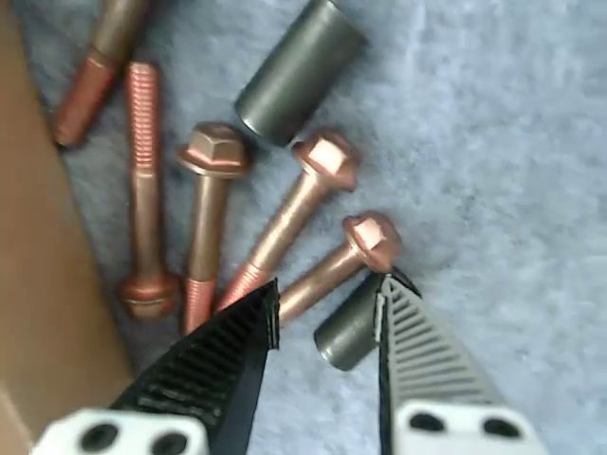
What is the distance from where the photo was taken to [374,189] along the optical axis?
0.128 m

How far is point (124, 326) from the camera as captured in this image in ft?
0.503

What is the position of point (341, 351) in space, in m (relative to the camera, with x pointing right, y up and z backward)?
(0.013, -0.040, -0.140)

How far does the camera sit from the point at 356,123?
12.1cm

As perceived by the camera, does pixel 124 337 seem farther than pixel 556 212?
Yes

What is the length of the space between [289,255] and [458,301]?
0.192 ft

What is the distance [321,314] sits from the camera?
5.82 inches

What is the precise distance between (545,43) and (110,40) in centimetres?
11.0

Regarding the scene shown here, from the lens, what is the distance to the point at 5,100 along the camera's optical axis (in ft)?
0.348

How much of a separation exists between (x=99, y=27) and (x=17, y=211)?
50 millimetres

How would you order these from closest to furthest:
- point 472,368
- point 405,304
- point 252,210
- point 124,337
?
point 472,368 < point 405,304 < point 252,210 < point 124,337

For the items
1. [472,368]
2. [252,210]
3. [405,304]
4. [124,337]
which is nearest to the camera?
[472,368]

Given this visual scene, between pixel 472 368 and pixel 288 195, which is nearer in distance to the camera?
pixel 472 368

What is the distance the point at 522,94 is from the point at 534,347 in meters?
0.087

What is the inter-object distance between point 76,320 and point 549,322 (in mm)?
151

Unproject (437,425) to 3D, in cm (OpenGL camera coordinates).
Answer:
(2.4, -3.5, -7.6)

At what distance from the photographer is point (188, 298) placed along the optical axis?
13.9 centimetres

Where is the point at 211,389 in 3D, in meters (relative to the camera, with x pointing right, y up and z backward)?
(-0.019, -0.033, -0.088)

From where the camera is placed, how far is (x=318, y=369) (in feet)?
0.518

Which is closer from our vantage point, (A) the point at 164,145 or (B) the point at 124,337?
(A) the point at 164,145

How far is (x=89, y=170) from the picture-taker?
130mm

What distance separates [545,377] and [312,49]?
0.457ft

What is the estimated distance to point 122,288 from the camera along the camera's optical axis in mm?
132
